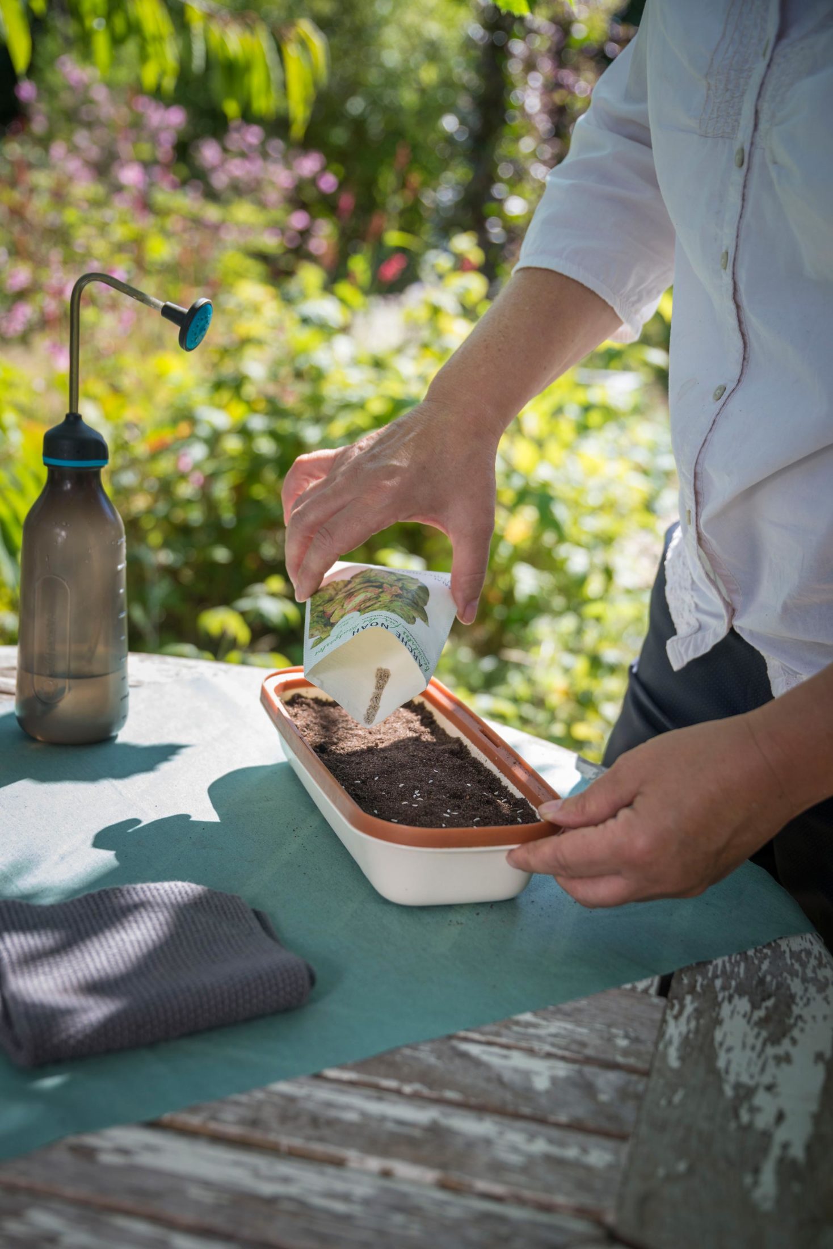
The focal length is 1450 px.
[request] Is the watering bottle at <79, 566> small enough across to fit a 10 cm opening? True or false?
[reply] true
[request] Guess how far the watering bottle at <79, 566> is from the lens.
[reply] 95.1 cm
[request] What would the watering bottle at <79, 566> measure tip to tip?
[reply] 30.5 cm
